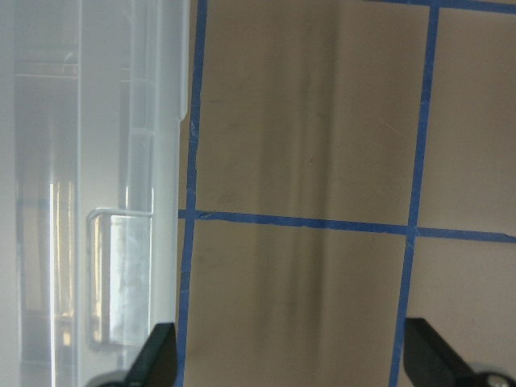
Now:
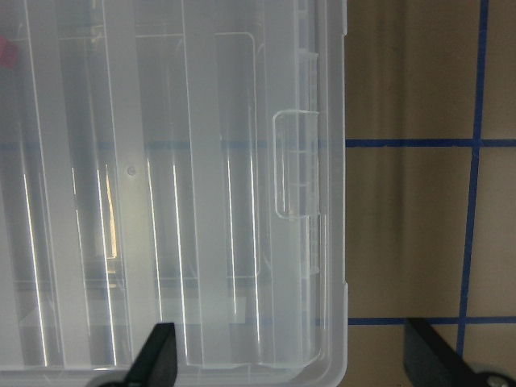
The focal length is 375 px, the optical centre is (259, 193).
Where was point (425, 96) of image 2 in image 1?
[353, 172]
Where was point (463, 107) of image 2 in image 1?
[397, 188]
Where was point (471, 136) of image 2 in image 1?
[405, 223]
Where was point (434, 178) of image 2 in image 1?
[360, 268]
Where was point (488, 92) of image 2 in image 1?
[428, 173]
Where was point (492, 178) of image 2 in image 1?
[428, 273]
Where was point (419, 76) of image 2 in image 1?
[348, 148]
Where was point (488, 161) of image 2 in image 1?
[425, 253]
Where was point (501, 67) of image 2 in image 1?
[444, 145]
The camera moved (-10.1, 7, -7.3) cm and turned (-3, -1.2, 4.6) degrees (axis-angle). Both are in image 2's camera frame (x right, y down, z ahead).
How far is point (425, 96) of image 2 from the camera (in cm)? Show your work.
Match in image 1: (353, 172)
Lens distortion: small
Without the rotation = (353, 172) rotated by (3, 1.2, -4.6) degrees = (359, 144)
Shift in x = 359 − 425 = -66 px
Pixels from centre = 359 − 259 = 100 px
Depth = (focal length × move right − pixels from centre × move ahead) ÷ shift = (375 × (-10.1) − 100 × (-7.3)) ÷ (-66) = (-3787.5 − (-730)) ÷ (-66) = -3057.5 ÷ (-66) = 46.3 cm
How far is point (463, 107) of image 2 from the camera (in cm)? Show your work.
Match in image 1: (397, 188)
Lens distortion: small
Without the rotation = (397, 188) rotated by (3, 1.2, -4.6) degrees = (405, 157)
Shift in x = 405 − 463 = -58 px
Pixels from centre = 405 − 259 = 146 px
Depth = (focal length × move right − pixels from centre × move ahead) ÷ shift = (375 × (-10.1) − 146 × (-7.3)) ÷ (-58) = (-3787.5 − (-1065.8)) ÷ (-58) = -2721.7 ÷ (-58) = 46.9 cm
